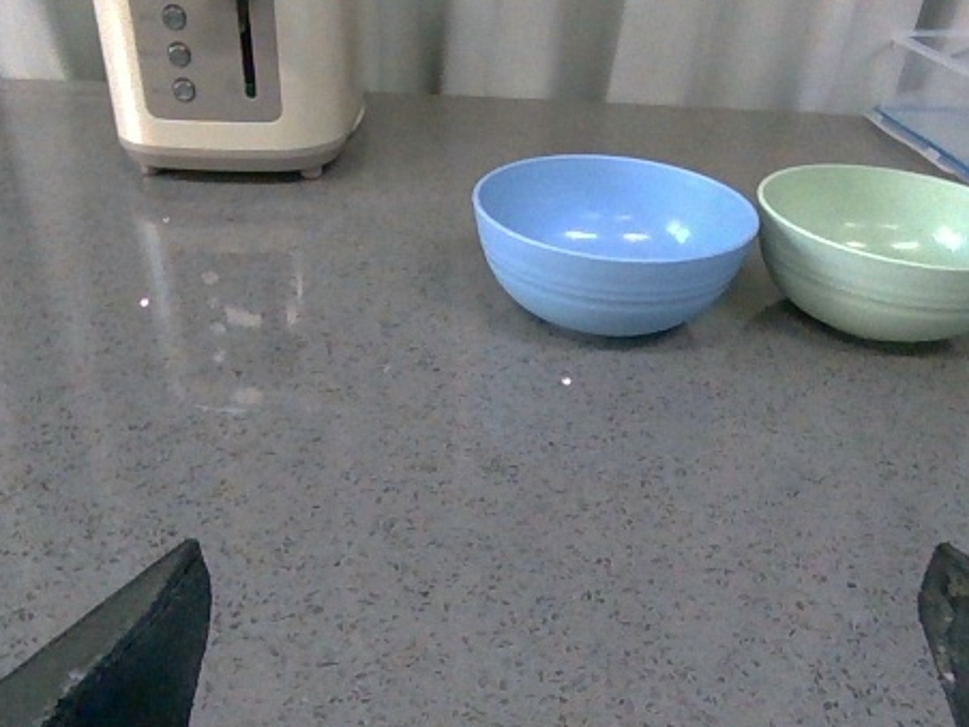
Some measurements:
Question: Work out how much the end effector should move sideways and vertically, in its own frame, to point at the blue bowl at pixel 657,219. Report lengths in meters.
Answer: 0.088 right, then 0.078 down

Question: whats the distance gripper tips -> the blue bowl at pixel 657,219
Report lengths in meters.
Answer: 0.384

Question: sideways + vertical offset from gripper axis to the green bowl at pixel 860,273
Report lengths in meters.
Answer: 0.159 right, then 0.071 down

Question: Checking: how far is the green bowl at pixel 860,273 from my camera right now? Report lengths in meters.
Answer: 0.373

